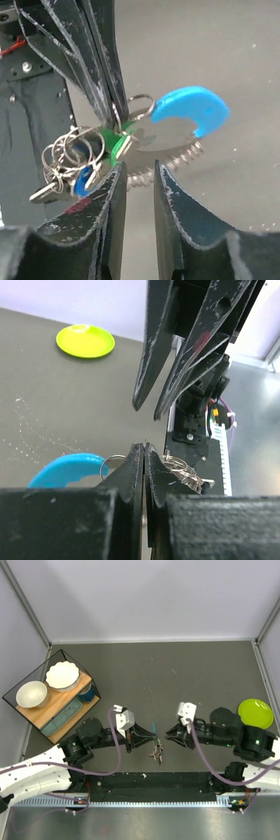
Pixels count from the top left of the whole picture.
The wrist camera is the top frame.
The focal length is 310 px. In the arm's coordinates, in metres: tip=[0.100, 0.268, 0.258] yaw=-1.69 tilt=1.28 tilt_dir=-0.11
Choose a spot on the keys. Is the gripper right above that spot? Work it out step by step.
Keys: at (79, 165)
Going straight down, the gripper lands at: (147, 224)
Error right in the image ≈ -0.037 m
Error up in the image ≈ 0.011 m
Image right, in the arm's axes = (cos(yaw), sin(yaw)) = (cos(-1.69), sin(-1.69)) = (-0.119, -0.993)
Image up, in the arm's axes = (-sin(yaw), cos(yaw)) = (0.993, -0.119)
Move = error right × image right + error up × image up = -0.037 × (-0.119, -0.993) + 0.011 × (0.993, -0.119) = (0.015, 0.035) m
Goal = tip + move = (0.100, 0.268) + (0.015, 0.035) = (0.115, 0.303) m
Length of the move = √(0.015² + 0.035²) = 0.038 m
Lined up (within 0.02 m)? 0.038 ≥ 0.02, so no
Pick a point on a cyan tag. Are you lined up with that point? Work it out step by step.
Cyan tag: at (192, 110)
Going straight down, the gripper lands at: (147, 224)
Error right in the image ≈ 0.031 m
Error up in the image ≈ 0.045 m
Image right, in the arm's axes = (cos(yaw), sin(yaw)) = (cos(-1.69), sin(-1.69)) = (-0.119, -0.993)
Image up, in the arm's axes = (-sin(yaw), cos(yaw)) = (0.993, -0.119)
Move = error right × image right + error up × image up = 0.031 × (-0.119, -0.993) + 0.045 × (0.993, -0.119) = (0.041, -0.036) m
Goal = tip + move = (0.100, 0.268) + (0.041, -0.036) = (0.141, 0.232) m
Length of the move = √(0.041² + (-0.036)²) = 0.055 m
Lined up (within 0.02 m)? 0.055 ≥ 0.02, so no
